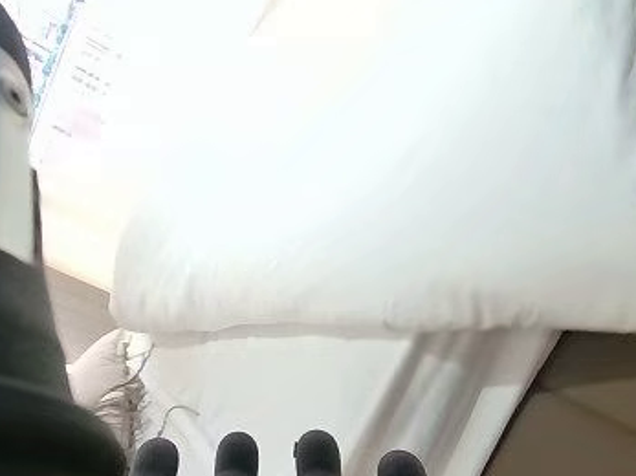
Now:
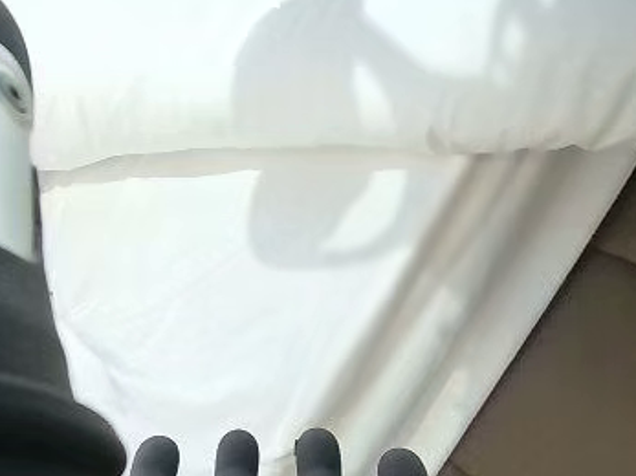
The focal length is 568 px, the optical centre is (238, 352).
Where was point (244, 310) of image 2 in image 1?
[295, 426]
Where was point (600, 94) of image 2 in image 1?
[474, 306]
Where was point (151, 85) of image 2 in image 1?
[246, 284]
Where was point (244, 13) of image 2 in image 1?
[293, 250]
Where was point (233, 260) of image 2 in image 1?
[292, 393]
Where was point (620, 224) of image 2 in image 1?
[554, 373]
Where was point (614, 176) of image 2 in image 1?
[536, 343]
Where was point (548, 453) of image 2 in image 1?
out of view
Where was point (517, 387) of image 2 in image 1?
out of view
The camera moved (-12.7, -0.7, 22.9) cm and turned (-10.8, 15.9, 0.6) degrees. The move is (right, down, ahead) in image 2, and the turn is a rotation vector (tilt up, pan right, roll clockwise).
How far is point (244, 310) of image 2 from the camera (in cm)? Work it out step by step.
In image 1: (295, 426)
Lens distortion: small
With the camera's turn undone = (295, 426) rotated by (10.8, -15.9, -0.6) degrees = (136, 318)
Parallax in x = 136 - 244 = -108 px
Pixels from centre = 136 - 238 = -102 px
Depth = (focal length * move right - pixels from centre * move ahead) / parallax = (568 * (-12.7) - (-102) * 22.9) / (-108) = (-7213.6 - (-2335.8)) / (-108) = -4877.8 / (-108) = 45.2 cm
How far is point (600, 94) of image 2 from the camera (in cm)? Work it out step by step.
In image 1: (474, 306)
Lens distortion: too large to triangulate
Estimated depth ~ 31.0 cm
